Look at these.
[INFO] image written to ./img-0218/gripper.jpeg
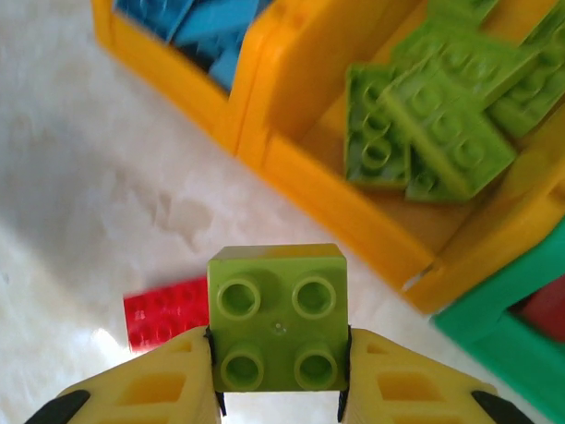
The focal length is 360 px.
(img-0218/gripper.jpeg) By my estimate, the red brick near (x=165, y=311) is 19.2 centimetres from the camera.
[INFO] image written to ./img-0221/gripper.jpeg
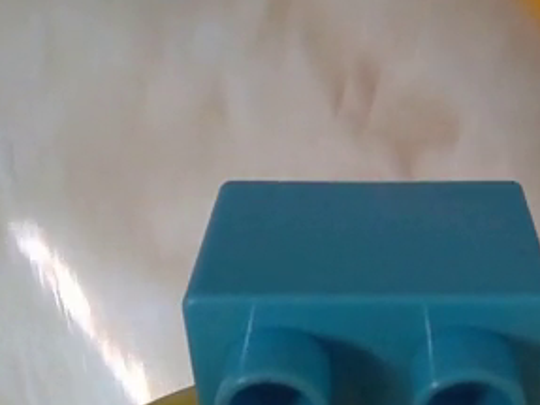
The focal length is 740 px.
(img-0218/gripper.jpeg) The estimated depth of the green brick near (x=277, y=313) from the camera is 8.4 centimetres.
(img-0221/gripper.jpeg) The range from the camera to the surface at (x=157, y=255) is 23.9 centimetres.
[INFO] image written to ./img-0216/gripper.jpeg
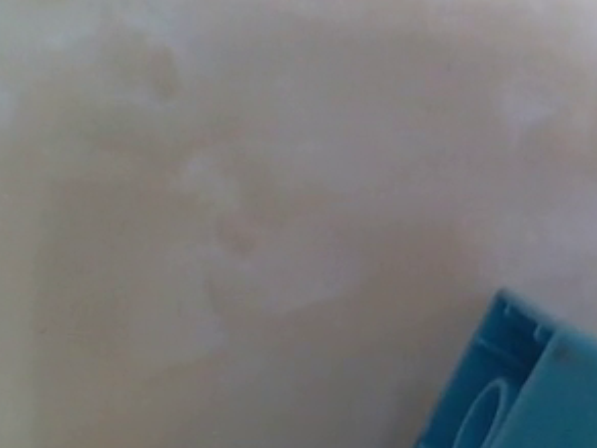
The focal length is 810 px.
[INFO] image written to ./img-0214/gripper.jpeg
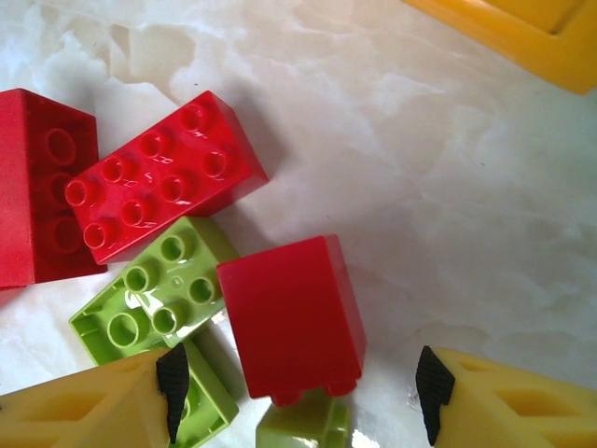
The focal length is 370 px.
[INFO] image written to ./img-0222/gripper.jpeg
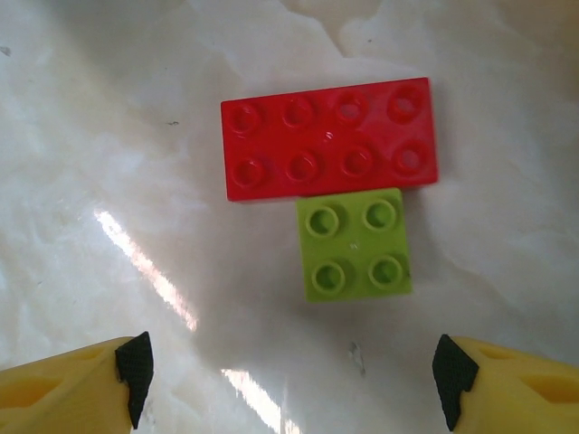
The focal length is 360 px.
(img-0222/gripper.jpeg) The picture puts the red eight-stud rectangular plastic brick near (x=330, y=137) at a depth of 10.6 centimetres.
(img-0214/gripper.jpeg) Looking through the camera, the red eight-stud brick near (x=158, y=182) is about 11.9 centimetres away.
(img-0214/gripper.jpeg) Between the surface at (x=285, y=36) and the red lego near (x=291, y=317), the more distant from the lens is the surface at (x=285, y=36).
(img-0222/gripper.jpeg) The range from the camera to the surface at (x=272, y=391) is 12.7 centimetres.
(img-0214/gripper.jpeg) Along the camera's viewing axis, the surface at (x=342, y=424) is 11.4 centimetres out.
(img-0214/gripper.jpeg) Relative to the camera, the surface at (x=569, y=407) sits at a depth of 6.3 centimetres.
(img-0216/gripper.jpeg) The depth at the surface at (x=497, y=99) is 10.5 centimetres.
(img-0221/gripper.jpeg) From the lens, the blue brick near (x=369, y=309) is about 6.7 centimetres away.
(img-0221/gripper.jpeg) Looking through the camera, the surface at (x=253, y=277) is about 7.0 centimetres away.
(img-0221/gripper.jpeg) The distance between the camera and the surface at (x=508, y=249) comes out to 7.1 centimetres.
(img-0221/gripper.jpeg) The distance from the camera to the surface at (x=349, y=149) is 22.3 centimetres.
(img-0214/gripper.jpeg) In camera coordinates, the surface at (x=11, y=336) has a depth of 15.7 centimetres.
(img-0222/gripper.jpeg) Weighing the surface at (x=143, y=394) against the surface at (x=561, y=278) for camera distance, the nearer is the surface at (x=143, y=394).
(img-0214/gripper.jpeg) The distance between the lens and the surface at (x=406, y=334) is 12.1 centimetres.
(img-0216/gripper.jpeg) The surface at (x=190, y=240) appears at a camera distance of 10.8 centimetres.
